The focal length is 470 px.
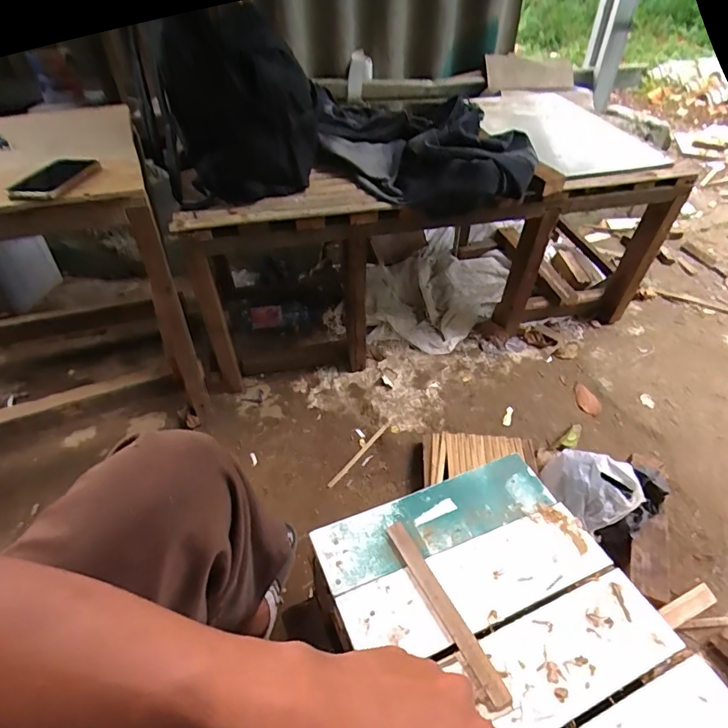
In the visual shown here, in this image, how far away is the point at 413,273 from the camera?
1.529 m

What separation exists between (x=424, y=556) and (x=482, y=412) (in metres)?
0.690

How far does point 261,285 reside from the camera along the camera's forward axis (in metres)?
1.436

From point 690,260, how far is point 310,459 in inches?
70.05

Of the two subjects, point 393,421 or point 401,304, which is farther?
point 401,304

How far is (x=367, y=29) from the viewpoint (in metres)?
2.291

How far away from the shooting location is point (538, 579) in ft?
1.597

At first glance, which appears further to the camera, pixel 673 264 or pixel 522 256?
pixel 673 264

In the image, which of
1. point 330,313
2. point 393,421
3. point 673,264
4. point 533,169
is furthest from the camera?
point 673,264

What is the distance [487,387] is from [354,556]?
811mm

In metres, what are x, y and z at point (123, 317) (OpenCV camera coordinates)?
(-0.649, -0.125, 1.267)

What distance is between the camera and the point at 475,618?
0.455 meters

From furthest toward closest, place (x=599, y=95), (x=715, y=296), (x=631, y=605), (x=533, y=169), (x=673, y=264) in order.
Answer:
(x=599, y=95) → (x=673, y=264) → (x=715, y=296) → (x=533, y=169) → (x=631, y=605)

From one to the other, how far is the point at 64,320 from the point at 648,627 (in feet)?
4.492

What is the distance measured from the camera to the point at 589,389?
1.231 m

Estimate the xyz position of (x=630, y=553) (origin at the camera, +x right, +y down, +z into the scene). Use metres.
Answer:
(0.470, 0.334, 0.828)

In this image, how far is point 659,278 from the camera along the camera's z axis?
1734 mm

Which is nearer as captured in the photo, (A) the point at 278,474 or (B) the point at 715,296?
(A) the point at 278,474

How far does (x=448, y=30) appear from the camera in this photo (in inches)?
84.17

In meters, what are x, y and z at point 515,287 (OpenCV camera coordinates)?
(0.424, -0.213, 1.313)

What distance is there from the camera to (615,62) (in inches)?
78.89

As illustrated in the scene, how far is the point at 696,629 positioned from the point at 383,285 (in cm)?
111.2

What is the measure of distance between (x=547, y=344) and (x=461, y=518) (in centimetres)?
96.7
